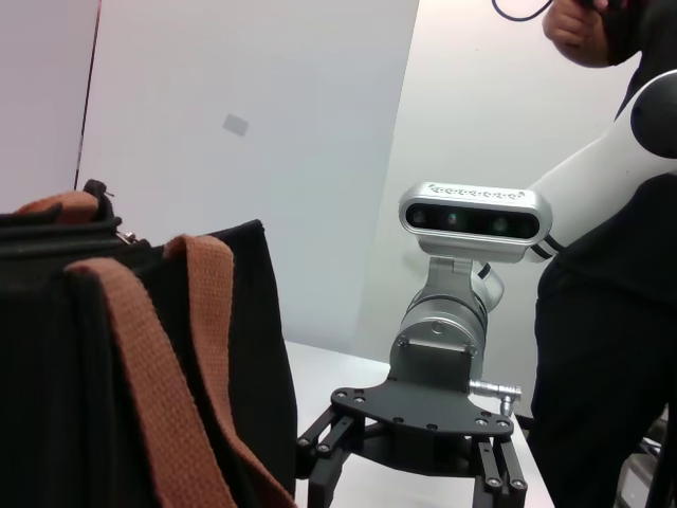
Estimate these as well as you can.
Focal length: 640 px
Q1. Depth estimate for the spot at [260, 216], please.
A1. 87 cm

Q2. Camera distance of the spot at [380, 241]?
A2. 211 cm

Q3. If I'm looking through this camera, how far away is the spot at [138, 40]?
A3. 85 cm

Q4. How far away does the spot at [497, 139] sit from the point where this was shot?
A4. 204 cm

